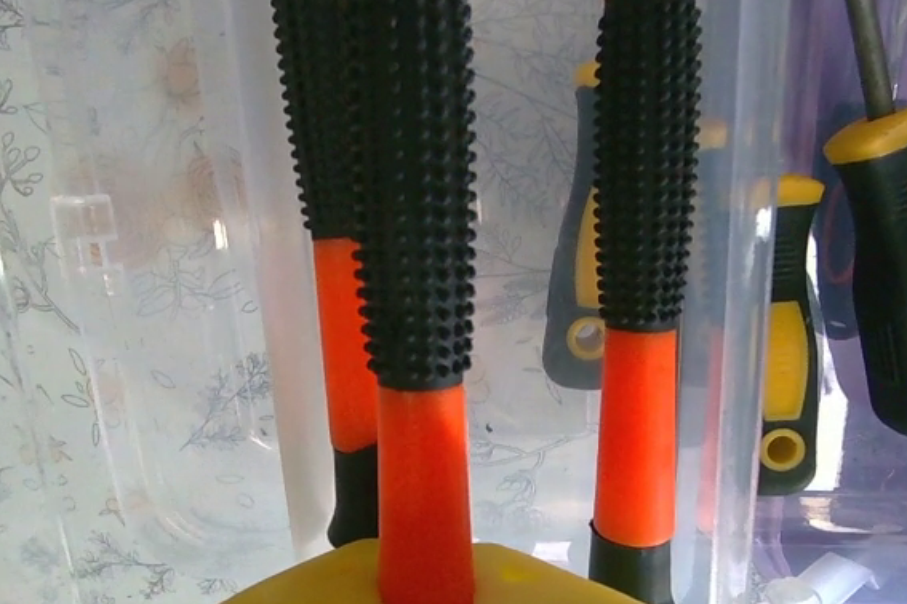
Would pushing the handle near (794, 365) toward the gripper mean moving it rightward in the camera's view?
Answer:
No
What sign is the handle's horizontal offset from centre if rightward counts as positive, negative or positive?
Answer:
Positive
